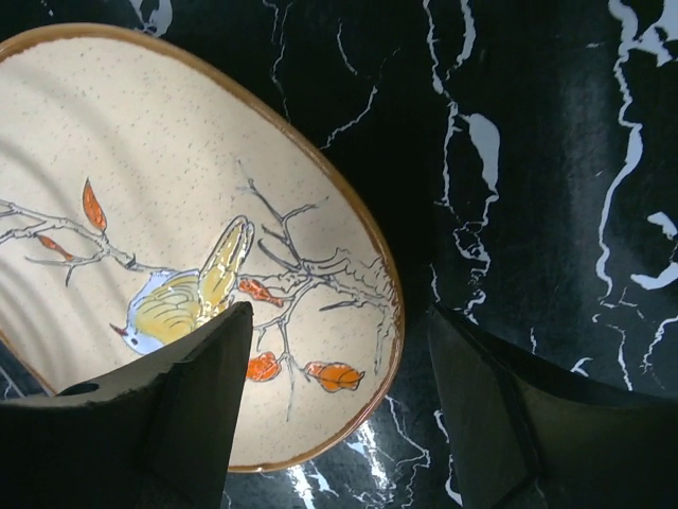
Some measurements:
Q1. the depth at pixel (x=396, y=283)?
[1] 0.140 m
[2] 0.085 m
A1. [1]

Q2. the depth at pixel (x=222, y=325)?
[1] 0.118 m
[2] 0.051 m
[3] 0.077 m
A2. [1]

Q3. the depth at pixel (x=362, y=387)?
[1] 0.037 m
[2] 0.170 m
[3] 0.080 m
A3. [2]

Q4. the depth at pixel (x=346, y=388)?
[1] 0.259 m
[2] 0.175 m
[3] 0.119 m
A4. [2]

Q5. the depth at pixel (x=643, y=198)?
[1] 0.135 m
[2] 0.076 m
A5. [1]

